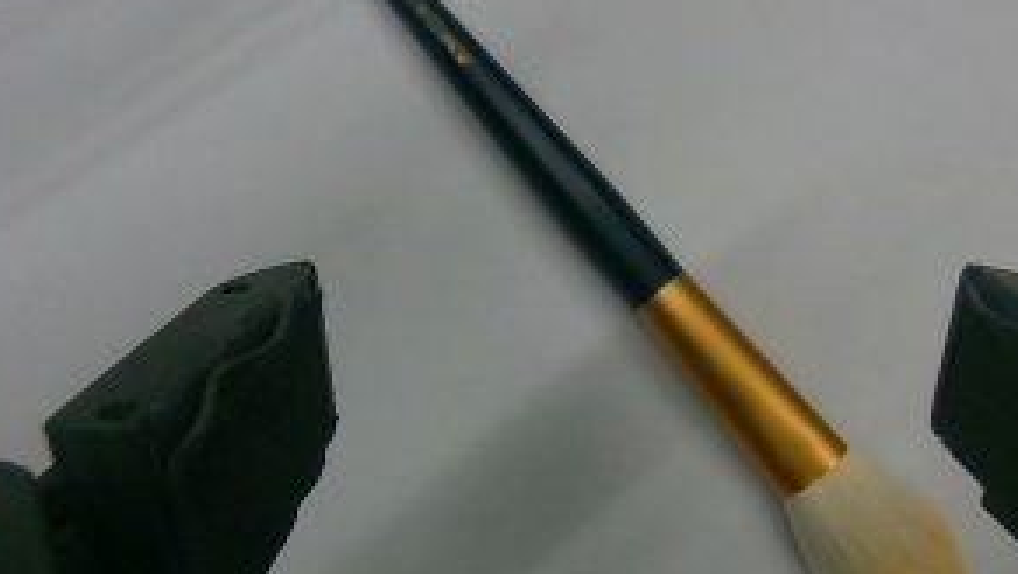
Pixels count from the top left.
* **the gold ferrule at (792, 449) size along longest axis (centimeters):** 4.8
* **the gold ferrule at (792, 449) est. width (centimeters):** 1.5
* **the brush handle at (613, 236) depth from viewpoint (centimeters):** 15.6
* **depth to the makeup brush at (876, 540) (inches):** 6.0
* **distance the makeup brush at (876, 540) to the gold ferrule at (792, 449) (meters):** 0.025
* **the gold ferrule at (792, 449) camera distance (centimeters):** 15.1
